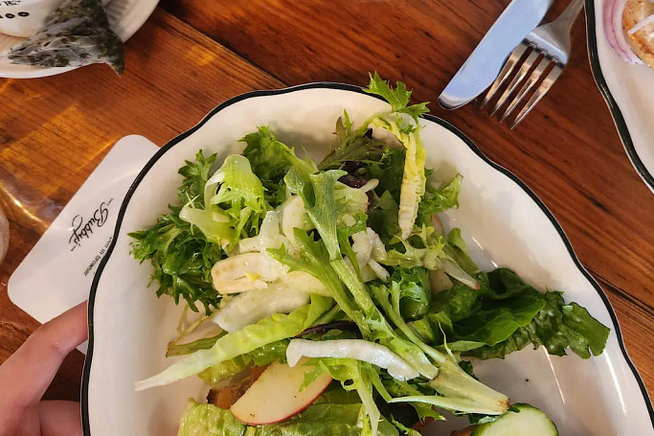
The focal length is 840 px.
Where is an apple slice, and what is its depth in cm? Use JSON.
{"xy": [279, 394], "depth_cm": 43.9}
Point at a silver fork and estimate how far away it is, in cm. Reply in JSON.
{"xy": [533, 66], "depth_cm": 48.4}
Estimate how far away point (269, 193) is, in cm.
45.9
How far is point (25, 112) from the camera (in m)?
0.484
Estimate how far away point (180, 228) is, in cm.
44.4
